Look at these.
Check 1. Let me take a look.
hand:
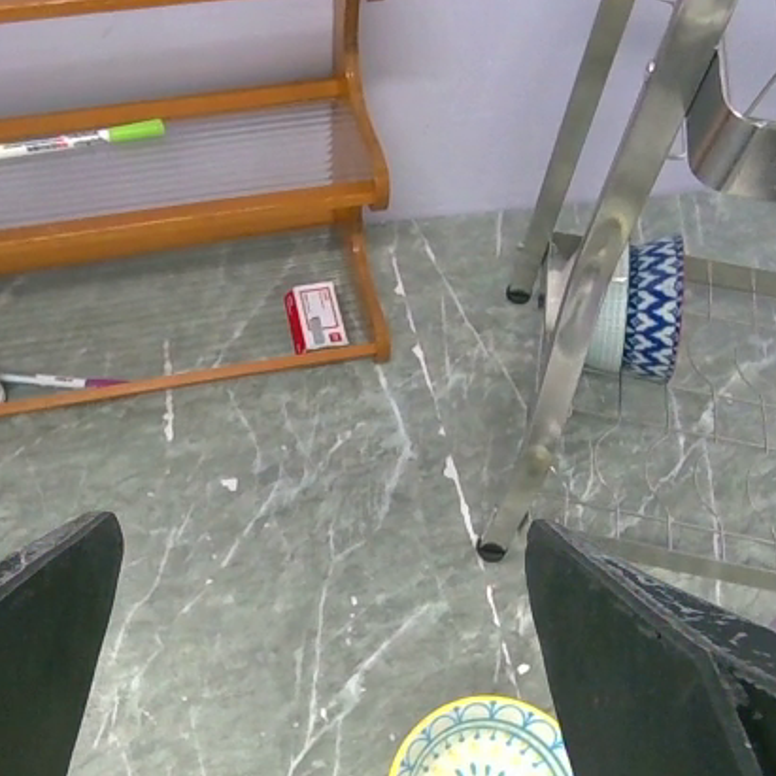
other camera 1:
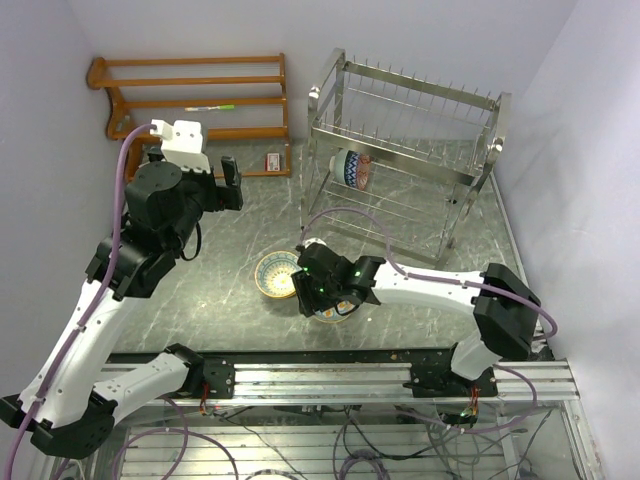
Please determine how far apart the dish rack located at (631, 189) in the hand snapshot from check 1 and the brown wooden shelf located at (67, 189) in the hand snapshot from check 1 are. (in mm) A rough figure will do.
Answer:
About 468 millimeters
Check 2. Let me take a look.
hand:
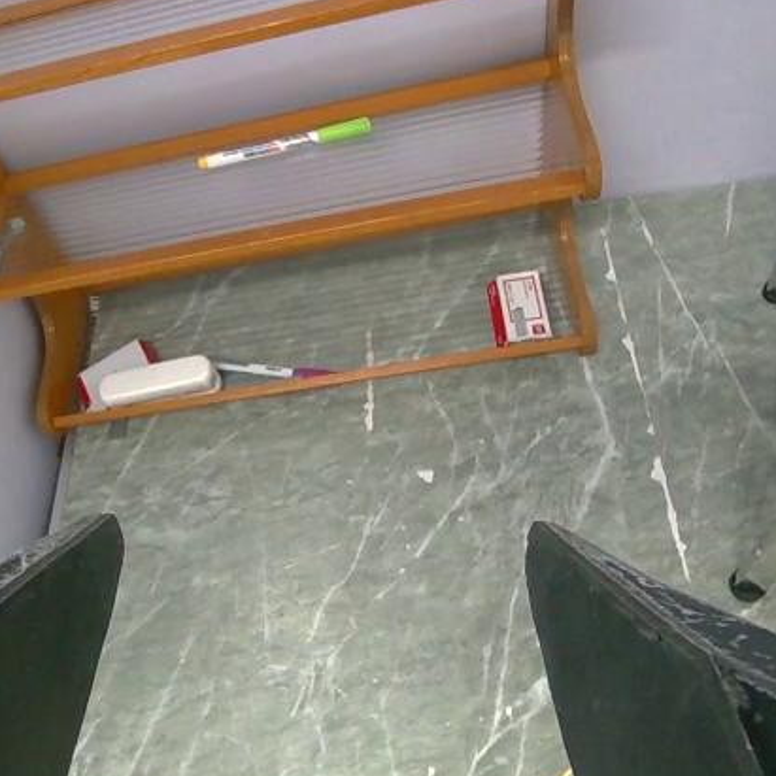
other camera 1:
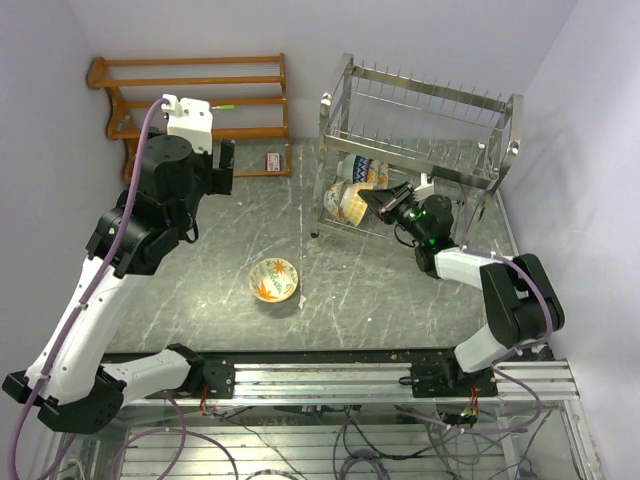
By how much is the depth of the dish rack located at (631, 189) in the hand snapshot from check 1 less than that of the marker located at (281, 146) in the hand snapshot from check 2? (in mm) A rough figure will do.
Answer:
258 millimeters
